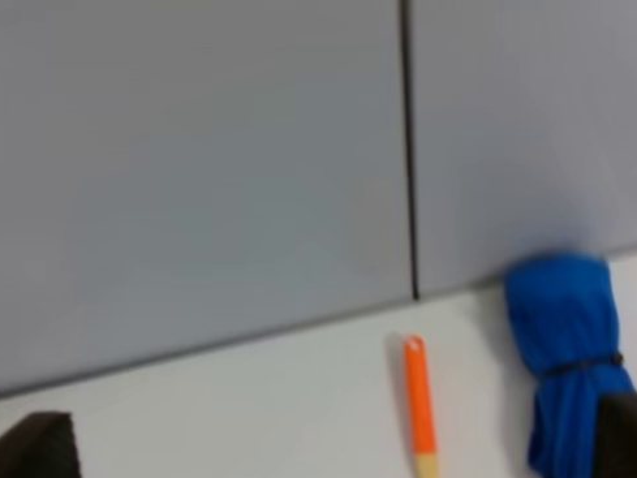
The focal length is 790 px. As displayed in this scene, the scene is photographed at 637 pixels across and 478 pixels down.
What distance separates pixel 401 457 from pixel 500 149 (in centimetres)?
22.0

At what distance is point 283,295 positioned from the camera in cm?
50.2

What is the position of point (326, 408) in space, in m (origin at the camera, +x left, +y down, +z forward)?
(-0.005, 0.114, 0.530)

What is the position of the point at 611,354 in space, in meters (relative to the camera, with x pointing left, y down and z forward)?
(-0.174, 0.069, 0.477)

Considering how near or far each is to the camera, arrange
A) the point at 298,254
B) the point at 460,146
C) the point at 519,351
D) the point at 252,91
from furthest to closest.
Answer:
1. the point at 519,351
2. the point at 298,254
3. the point at 460,146
4. the point at 252,91

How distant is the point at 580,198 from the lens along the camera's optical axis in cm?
46.6

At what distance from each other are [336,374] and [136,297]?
15.1 centimetres

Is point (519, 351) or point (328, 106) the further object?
point (519, 351)

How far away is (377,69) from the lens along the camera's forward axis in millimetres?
332

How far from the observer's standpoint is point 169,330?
1.695 feet

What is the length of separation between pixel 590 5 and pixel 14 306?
1.096ft

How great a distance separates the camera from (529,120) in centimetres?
38.8

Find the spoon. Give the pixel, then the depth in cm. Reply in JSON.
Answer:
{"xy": [420, 410], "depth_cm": 51.1}

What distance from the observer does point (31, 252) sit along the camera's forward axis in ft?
1.32

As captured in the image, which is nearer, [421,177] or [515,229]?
[421,177]

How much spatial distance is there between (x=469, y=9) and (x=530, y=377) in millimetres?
288

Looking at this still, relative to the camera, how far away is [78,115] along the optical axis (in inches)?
12.71

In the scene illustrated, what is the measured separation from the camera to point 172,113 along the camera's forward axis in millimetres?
333
